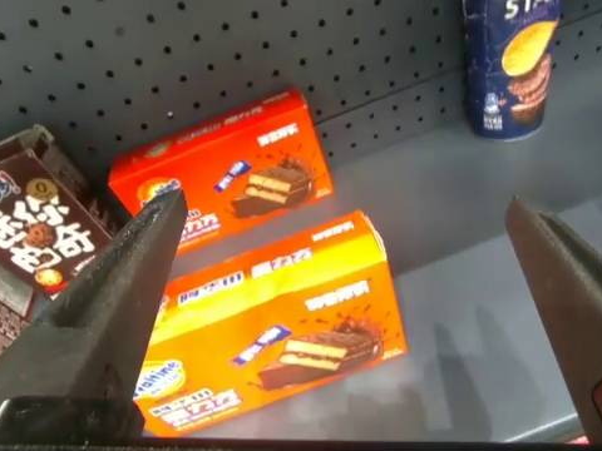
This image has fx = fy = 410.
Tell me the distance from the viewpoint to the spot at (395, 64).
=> Approx. 37 cm
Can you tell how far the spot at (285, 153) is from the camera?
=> Approx. 36 cm
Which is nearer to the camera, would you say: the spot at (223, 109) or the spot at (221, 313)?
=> The spot at (221, 313)
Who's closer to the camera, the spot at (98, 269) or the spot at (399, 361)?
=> The spot at (98, 269)
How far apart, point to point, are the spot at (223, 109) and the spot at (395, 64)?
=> Approx. 16 cm
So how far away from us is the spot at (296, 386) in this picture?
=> Approx. 27 cm
